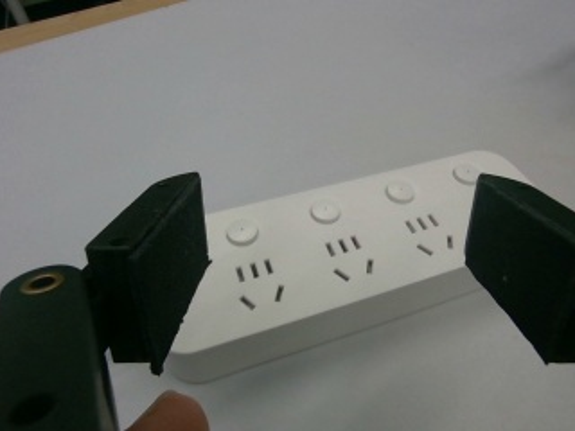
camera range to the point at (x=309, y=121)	29.8 cm
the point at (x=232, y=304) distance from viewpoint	16.3 cm
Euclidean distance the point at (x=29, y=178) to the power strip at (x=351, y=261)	21.8 cm
